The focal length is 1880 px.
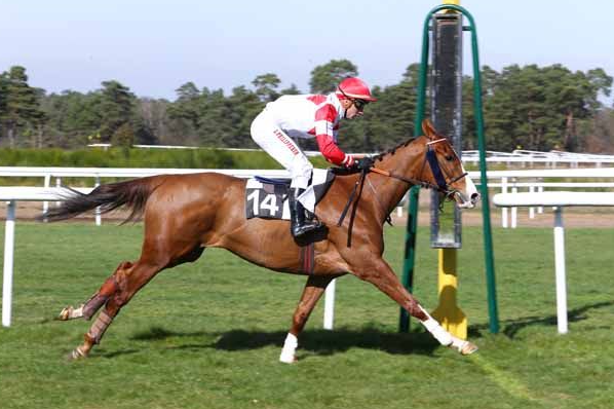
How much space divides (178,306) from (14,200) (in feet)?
9.53

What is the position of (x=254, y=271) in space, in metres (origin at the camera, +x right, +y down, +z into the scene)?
(-0.64, 0.81, 22.70)

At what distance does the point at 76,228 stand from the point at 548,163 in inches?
1038

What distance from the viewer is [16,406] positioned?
10385 mm

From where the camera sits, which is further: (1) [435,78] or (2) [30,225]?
(2) [30,225]

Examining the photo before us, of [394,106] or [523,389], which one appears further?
[394,106]

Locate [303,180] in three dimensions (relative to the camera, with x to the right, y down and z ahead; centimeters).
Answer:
(-2, -17, 1292)

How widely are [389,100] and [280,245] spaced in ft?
186

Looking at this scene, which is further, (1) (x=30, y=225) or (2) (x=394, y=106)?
(2) (x=394, y=106)

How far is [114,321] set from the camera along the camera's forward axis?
1590cm

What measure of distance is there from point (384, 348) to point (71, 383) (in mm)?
3106

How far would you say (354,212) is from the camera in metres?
13.1

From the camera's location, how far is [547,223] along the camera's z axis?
117ft

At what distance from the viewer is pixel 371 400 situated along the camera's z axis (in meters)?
10.8

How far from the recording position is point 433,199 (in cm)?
1447

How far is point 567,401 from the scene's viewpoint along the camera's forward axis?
1063cm

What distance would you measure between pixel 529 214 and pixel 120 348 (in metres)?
24.6

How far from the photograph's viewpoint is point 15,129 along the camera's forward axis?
77.6 metres

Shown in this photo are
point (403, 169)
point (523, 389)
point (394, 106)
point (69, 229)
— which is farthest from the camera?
point (394, 106)

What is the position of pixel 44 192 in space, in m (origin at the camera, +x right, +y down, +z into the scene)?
(-1.98, -0.09, 14.18)

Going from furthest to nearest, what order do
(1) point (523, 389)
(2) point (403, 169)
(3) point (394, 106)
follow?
(3) point (394, 106) > (2) point (403, 169) > (1) point (523, 389)

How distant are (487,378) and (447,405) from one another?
130 centimetres

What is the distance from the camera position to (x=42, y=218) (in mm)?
14003
